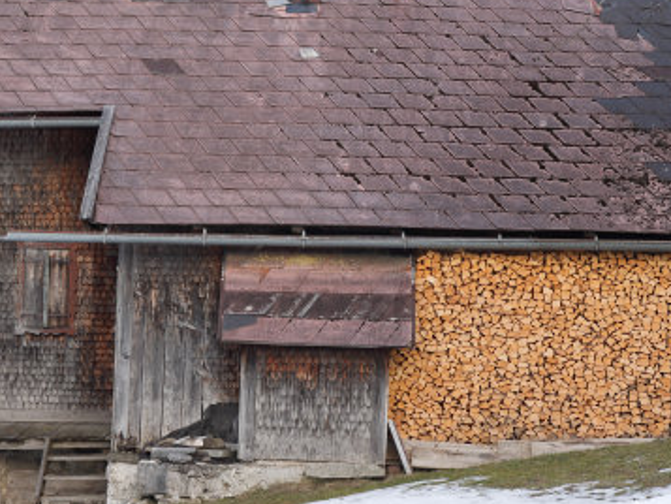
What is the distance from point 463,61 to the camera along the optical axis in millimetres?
13458

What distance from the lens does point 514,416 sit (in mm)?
12422

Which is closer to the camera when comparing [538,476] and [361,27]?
[538,476]

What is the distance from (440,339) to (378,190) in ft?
5.60

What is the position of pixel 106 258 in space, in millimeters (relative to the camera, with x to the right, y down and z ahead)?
(-2648, 78, 13123)

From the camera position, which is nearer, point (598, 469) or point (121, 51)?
point (598, 469)

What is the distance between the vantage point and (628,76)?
13452 mm

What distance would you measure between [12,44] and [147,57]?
162 centimetres

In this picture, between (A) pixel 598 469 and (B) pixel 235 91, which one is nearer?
(A) pixel 598 469

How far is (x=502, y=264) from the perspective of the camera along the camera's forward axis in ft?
40.4

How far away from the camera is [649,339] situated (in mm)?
12505

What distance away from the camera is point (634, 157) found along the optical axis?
41.8 ft

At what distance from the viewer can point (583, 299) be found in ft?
40.7

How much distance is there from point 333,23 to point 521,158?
2.94 metres

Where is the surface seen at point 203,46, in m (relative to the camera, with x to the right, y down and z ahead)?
(-1.55, -2.43, 13.43)

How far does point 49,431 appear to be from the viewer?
1274 centimetres

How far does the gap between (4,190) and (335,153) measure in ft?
12.8

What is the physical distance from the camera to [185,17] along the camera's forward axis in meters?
13.7

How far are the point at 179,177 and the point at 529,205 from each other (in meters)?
3.71

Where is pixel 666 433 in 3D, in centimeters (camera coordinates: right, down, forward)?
(353, 194, 1260)

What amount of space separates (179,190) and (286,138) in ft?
4.61
